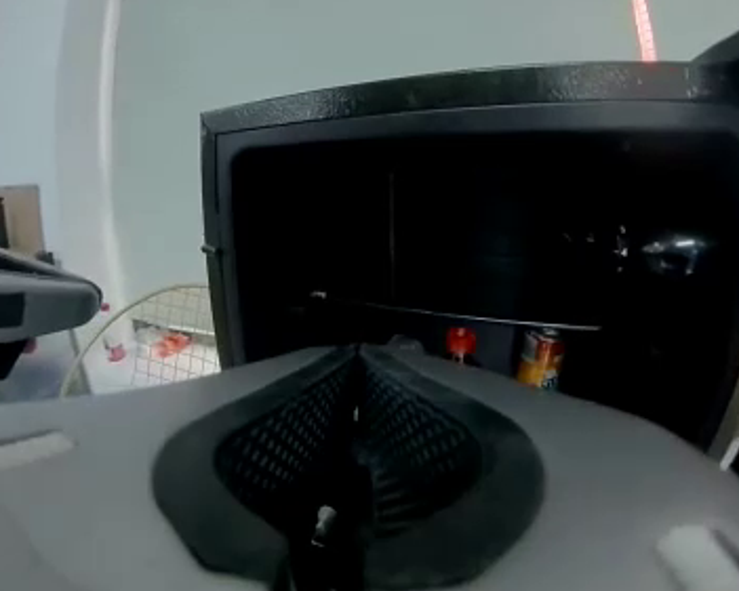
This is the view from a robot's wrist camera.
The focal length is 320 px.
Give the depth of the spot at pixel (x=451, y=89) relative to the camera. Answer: 14.2 cm.
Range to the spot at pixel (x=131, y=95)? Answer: 75.5 cm.
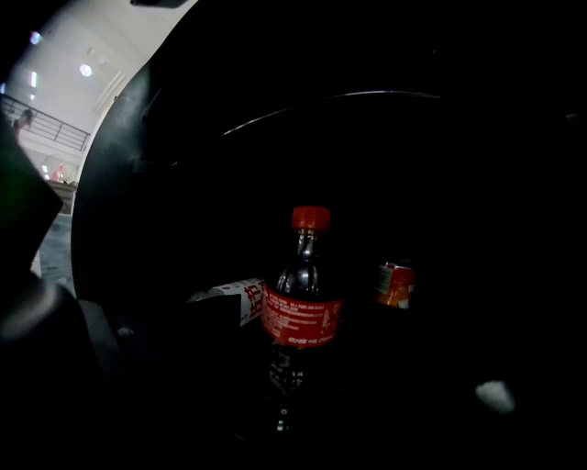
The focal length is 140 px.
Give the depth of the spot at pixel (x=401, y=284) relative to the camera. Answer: 15.6 cm.
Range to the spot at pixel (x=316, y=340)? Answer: 8.7 cm.
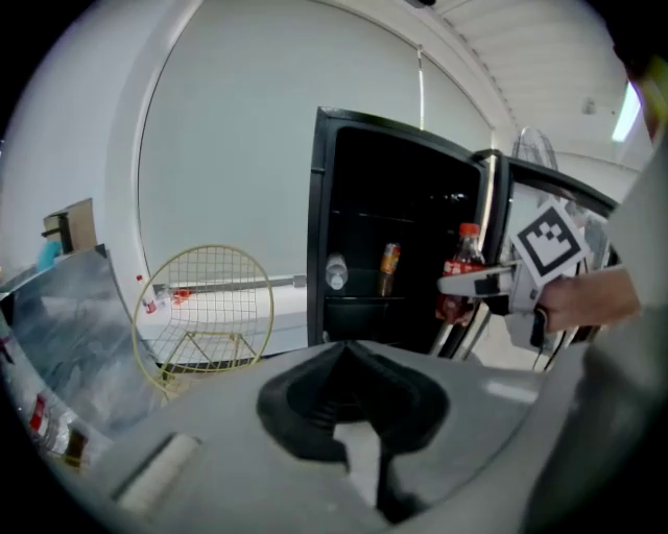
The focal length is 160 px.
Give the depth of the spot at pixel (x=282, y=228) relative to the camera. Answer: 83.0 cm.
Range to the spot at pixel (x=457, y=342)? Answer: 32.1 cm.
